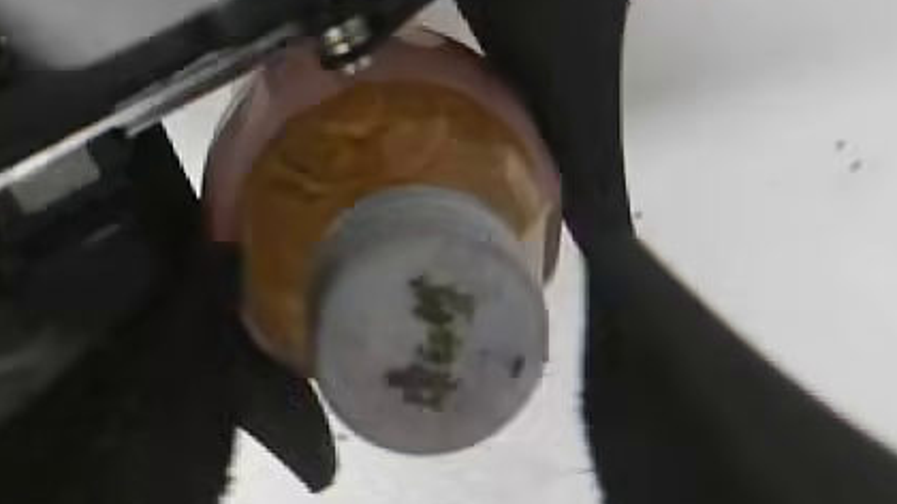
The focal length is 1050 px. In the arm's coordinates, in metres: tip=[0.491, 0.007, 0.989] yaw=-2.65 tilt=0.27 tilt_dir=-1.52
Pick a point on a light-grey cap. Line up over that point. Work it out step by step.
Light-grey cap: pixel (428, 338)
Where the gripper would land: (418, 316)
Error right in the picture ≈ 0.002 m
Error up in the picture ≈ -0.003 m
Picture right, in the arm's axes = (cos(yaw), sin(yaw)) = (cos(-2.65), sin(-2.65)) = (-0.882, -0.472)
Picture up, in the arm's axes = (-sin(yaw), cos(yaw)) = (0.472, -0.882)
Move = error right * picture right + error up * picture up = 0.002 * (-0.882, -0.472) + (-0.003) * (0.472, -0.882) = (-0.003, 0.002) m
Goal = tip + move = (0.491, 0.007) + (-0.003, 0.002) = (0.488, 0.009) m
Length of the move = sqrt((-0.003)^2 + 0.002^2) = 0.004 m
Lined up already (within 0.02 m)? 0.004 < 0.02, so yes
